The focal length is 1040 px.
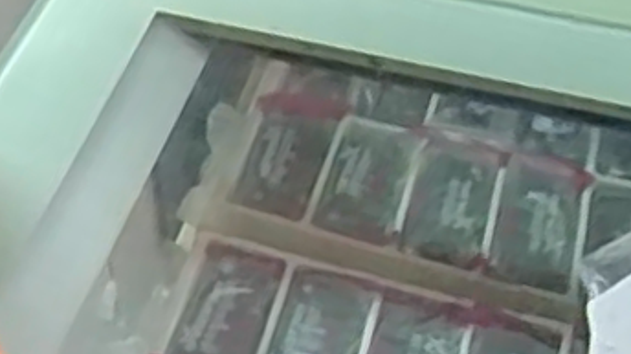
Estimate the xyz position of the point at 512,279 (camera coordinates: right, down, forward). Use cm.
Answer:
(9.8, 5.1, 52.3)

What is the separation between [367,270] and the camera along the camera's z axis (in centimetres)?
52.2

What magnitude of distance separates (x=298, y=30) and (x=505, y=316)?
190mm

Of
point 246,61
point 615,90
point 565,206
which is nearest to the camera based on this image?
point 615,90

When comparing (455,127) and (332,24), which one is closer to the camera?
(332,24)

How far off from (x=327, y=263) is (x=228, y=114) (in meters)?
0.125

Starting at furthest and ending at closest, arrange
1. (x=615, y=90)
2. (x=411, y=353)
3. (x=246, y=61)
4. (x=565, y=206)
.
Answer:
(x=246, y=61) > (x=565, y=206) > (x=411, y=353) > (x=615, y=90)

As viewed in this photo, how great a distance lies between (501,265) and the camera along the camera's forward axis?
52.8 centimetres

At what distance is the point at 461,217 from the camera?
54.2cm

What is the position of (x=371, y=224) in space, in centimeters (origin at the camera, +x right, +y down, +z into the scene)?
(2.9, 2.4, 53.8)

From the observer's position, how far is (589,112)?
1.339 feet

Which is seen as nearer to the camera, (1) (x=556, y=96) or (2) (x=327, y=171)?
(1) (x=556, y=96)

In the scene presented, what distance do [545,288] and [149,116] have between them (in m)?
0.216

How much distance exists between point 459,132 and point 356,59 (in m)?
0.173

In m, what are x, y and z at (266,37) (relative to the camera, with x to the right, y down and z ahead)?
(-0.020, -0.056, 0.418)

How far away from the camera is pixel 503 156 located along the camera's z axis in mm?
570

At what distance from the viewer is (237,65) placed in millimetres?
797

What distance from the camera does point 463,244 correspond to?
0.534 m

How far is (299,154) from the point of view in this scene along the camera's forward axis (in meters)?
0.570

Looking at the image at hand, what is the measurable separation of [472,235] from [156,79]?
193 millimetres

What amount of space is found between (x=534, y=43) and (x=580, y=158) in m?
0.193

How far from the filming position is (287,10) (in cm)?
41.2

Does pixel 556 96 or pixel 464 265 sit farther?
pixel 464 265
